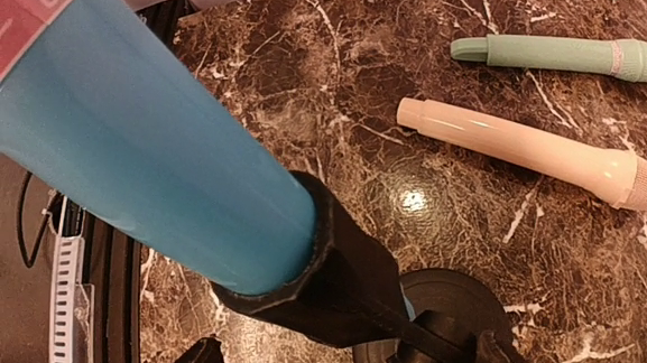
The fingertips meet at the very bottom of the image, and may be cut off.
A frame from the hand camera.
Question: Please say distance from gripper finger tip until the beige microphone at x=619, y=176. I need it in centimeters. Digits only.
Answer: 26.3

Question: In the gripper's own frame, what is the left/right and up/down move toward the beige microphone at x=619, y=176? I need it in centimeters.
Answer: 20.9 right, 2.7 down

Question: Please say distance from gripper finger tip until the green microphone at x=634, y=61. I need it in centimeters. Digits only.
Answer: 38.0

